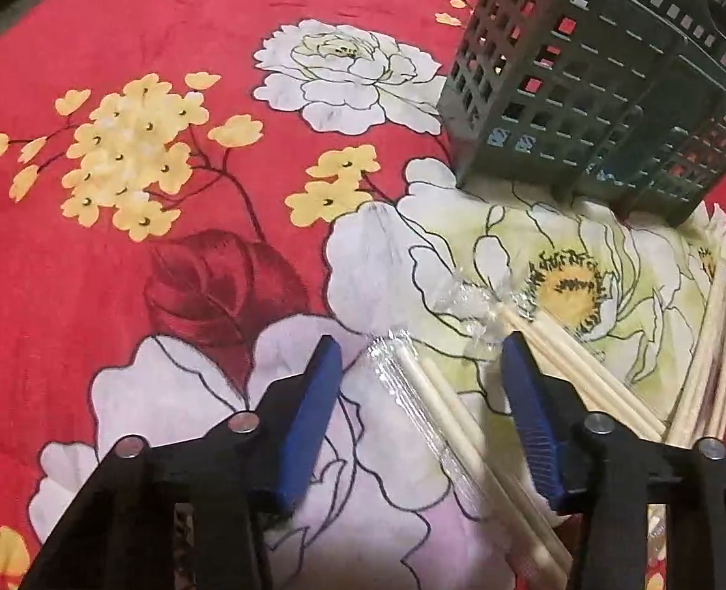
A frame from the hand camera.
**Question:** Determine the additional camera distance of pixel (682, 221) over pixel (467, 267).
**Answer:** About 56 mm

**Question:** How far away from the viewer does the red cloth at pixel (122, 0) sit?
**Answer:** About 190 mm

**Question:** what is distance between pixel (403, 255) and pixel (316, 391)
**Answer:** About 62 mm

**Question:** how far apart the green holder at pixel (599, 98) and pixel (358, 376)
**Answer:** About 143 mm

